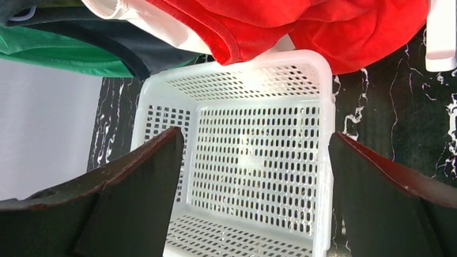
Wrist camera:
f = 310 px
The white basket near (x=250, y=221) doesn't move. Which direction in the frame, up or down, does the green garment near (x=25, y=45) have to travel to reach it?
down

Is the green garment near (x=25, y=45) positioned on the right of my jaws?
no

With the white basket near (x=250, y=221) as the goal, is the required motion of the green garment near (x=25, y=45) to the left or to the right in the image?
right

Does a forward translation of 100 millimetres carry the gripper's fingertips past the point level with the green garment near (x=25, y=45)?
no

